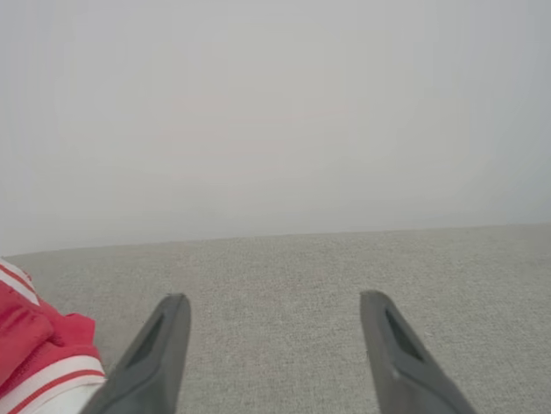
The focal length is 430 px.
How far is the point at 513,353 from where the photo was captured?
0.26m

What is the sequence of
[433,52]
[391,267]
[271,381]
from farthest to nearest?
[433,52], [391,267], [271,381]

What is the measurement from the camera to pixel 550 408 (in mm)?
223

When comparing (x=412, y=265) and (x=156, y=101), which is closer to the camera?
(x=412, y=265)

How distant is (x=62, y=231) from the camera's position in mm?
603

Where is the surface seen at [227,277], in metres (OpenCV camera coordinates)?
(-0.041, 0.060, 0.360)

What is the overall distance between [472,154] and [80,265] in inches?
19.96

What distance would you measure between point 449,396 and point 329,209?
1.795 ft

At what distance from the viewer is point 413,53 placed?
1.732 ft

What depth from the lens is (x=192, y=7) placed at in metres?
0.49

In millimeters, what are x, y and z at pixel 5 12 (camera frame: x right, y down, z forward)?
(-295, -212, 479)

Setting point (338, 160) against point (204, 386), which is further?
point (338, 160)

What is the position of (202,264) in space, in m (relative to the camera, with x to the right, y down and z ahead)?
(-0.065, 0.052, 0.384)

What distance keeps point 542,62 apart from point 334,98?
268mm

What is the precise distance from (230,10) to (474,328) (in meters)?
0.41

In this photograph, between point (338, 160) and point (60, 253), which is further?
point (338, 160)

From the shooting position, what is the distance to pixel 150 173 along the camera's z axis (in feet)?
1.88

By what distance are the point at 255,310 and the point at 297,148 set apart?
30.1cm

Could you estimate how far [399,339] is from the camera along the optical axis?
0.279ft

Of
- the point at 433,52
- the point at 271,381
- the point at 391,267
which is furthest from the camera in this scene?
the point at 433,52

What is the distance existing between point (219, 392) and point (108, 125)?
0.40m

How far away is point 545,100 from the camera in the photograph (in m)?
0.56

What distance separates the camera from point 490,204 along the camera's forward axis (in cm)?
62.6
